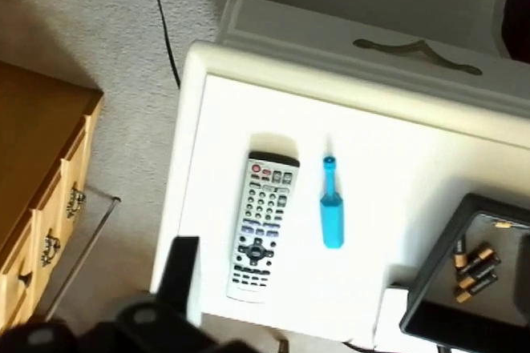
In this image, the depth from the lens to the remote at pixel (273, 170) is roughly 55.9cm.
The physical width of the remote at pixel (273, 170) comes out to 4.6cm.
